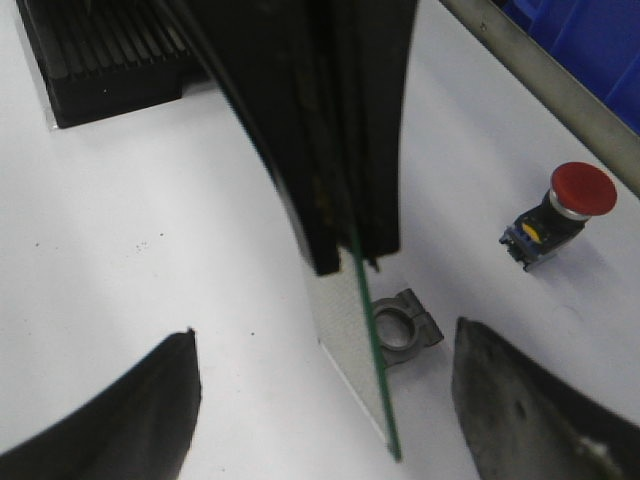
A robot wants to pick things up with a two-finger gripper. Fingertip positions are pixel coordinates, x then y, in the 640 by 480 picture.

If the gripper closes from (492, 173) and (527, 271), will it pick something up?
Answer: No

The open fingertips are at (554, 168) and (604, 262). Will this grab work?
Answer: Yes

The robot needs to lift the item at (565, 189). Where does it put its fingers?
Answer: [[520, 185], [600, 246]]

